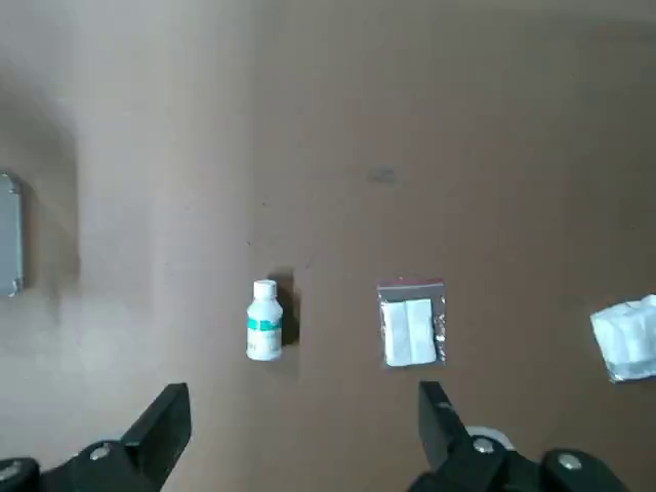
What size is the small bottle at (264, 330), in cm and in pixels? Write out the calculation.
True size ~ 10.2 cm
Edge pixels: (264, 280), (264, 360)
Size in the image = 360 - 280 = 80 px
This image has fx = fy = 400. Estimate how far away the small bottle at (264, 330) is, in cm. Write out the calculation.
Distance = focal length * true size / size in the image = 400 * 10.2 / 80 = 51.0 cm
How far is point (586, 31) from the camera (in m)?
0.501
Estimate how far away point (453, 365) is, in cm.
55.3
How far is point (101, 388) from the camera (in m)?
0.563
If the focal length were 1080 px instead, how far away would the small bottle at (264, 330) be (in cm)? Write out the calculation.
Distance = focal length * true size / size in the image = 1080 * 10.2 / 80 = 137.7 cm
